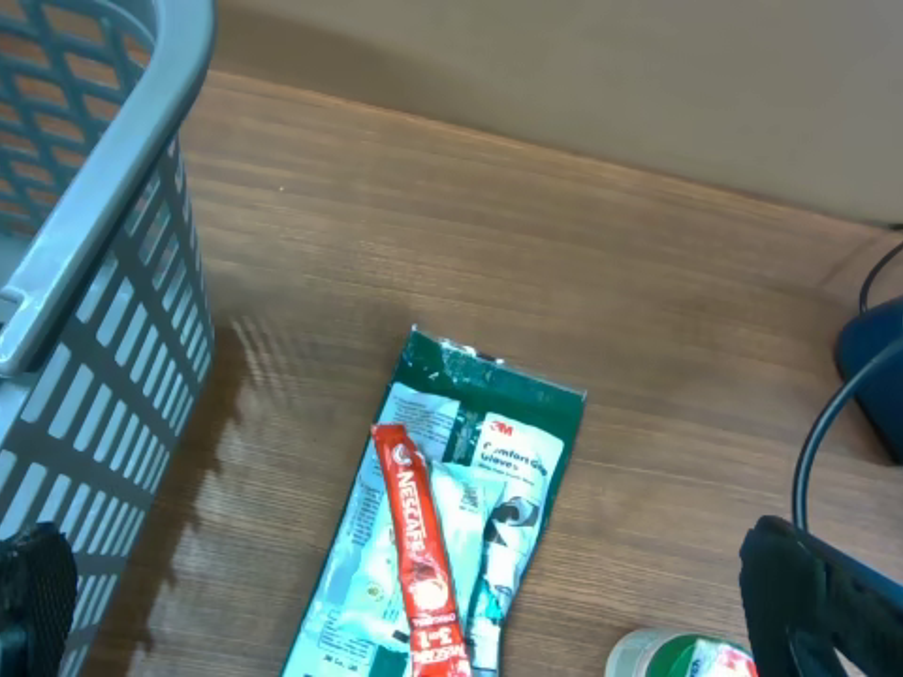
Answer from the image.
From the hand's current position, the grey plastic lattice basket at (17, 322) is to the left.
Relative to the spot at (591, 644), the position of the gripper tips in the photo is higher.
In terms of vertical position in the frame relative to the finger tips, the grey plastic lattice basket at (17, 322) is further up.
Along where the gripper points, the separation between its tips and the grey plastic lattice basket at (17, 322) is 7.2cm.
